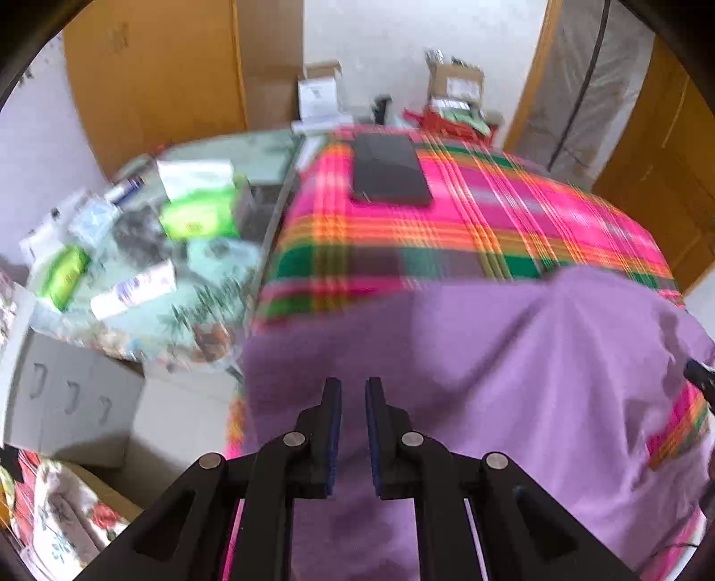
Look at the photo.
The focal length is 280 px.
Along the camera's viewing axis, the surface at (x=181, y=453) is 684 mm out.
Along the camera's viewing axis, the surface at (x=362, y=508) is 111 mm out.
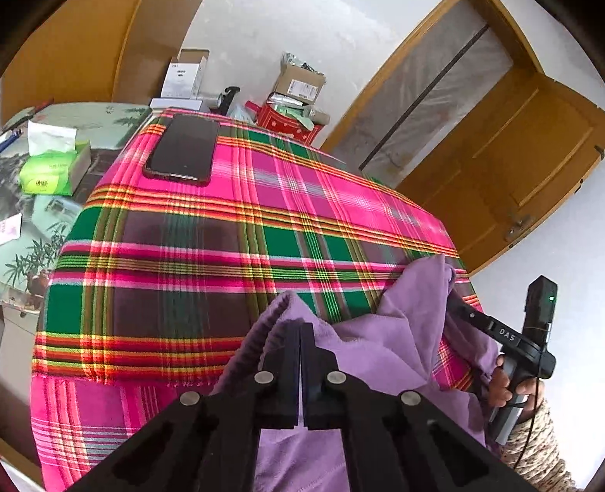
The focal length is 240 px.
Along the camera's viewing axis, the surface at (x=305, y=135) is 988 mm out.
Along the camera's viewing axis, the surface at (x=205, y=309) is 165 mm out.
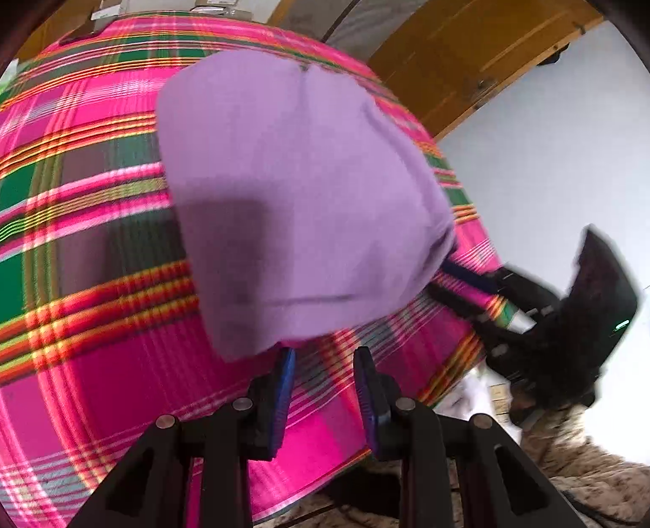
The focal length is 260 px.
Along the camera's viewing axis, the surface at (x=454, y=326) is 217 mm out.
Along the camera's viewing axis, the surface at (x=148, y=235) is 113 mm out.
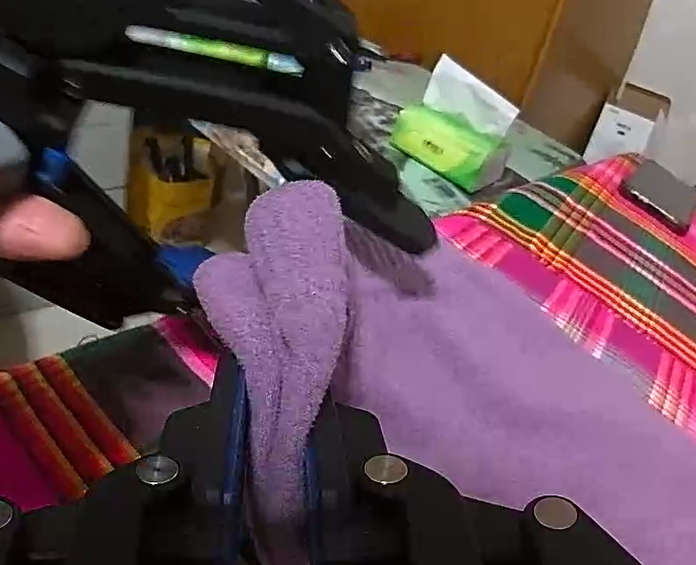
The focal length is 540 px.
Along the camera's viewing axis, the surface at (x=394, y=258) is 192 mm out.
Along the camera's viewing axis, the surface at (x=580, y=283) is 303 mm out.
